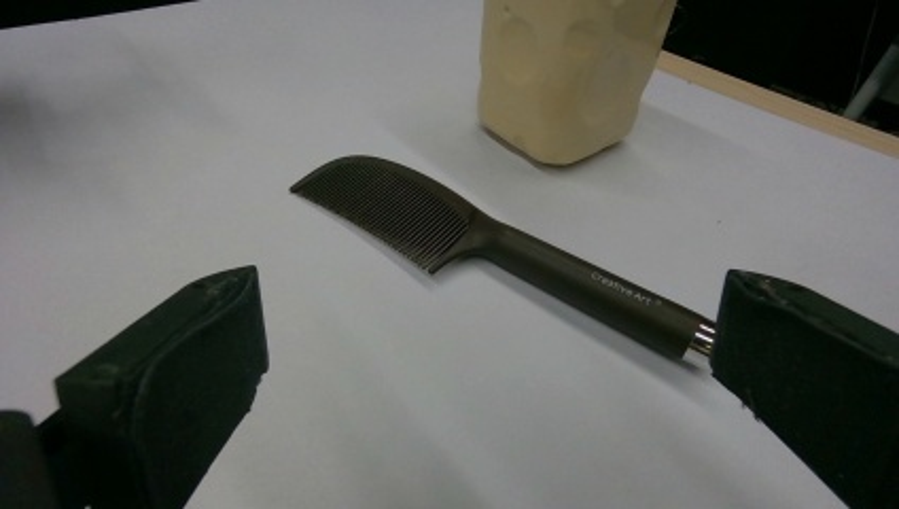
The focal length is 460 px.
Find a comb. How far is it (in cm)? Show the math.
Location: (499, 240)
Endpoints: (315, 167), (682, 354)
Size in the image = sqrt((682 - 315)**2 + (354 - 167)**2) = 412 px
Actual size ~ 20.8 cm
Distance = focal length * actual size / size in the image = 460 * 20.8 / 412 = 23.2 cm
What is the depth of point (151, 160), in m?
0.274
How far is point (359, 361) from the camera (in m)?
0.181
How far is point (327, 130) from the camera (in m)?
0.302
